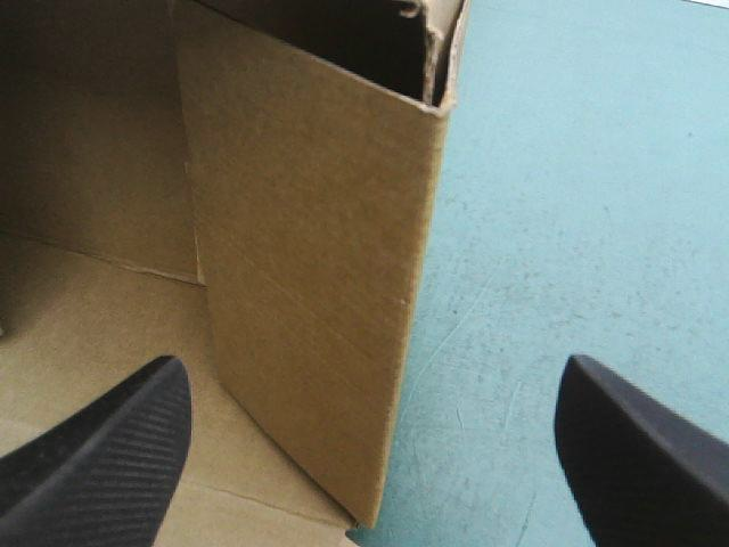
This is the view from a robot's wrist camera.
1. How far is pixel (24, 334) located from pixel (319, 39), in centimetres?
25.4
2. What depth does the camera see pixel (376, 166) at, in centimetres?
13.0
3. Tell me the distance from the viewpoint to pixel (319, 39). Give it in centimetres.
13.9
4. How far is pixel (374, 318) from pixel (598, 268), in centimetres?
21.2
5. Which is the closer of the two, pixel (670, 311) or pixel (374, 318)?
pixel (374, 318)
6. Checking: how far is pixel (420, 171) from my camera right now, in centimetres?
12.1
7. How far from the camera would you say pixel (24, 334) is, in centimetres?
30.2
8. From where this photo was taken, how far away is pixel (598, 268), in centimetres?
32.4
